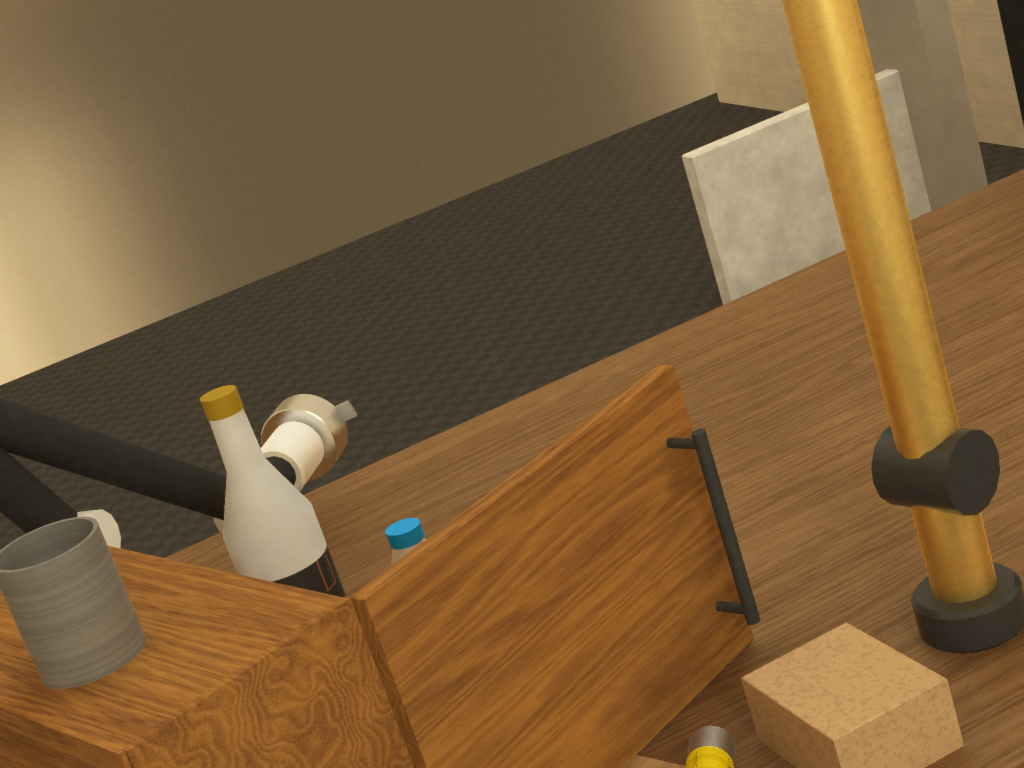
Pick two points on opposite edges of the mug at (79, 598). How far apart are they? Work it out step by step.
Real span ≈ 6.9 cm
Edge pixels: (16, 625), (121, 581)
Apparent span = √((121 − 16)² + (625 − 581)²) = 114 px
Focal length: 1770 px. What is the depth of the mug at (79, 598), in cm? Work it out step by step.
Distance from the camera = focal length × real span ÷ apparent span = 1770 × 6.9 ÷ 114 = 107.1 cm
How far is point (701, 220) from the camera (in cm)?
384.7
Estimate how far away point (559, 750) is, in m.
1.23
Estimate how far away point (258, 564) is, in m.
1.40
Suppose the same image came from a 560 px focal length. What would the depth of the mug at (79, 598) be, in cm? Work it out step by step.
Distance from the camera = focal length × real span ÷ apparent span = 560 × 6.9 ÷ 114 = 33.9 cm
